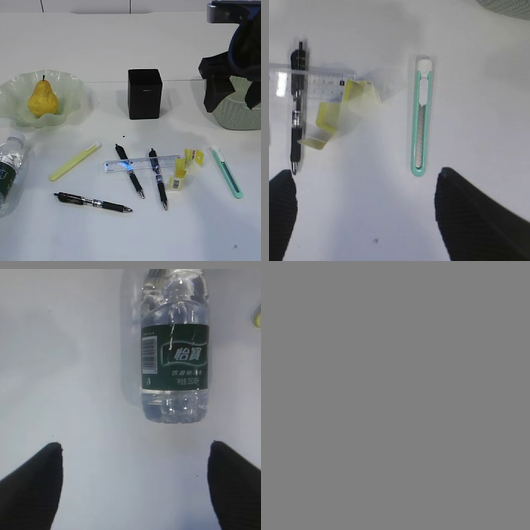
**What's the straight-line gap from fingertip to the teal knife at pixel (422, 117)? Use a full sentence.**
The straight-line distance between the gripper tips and the teal knife at pixel (422, 117) is 7.2 inches.

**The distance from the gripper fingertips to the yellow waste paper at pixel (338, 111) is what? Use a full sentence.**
The gap between the jaw tips and the yellow waste paper at pixel (338, 111) is about 7.4 inches.

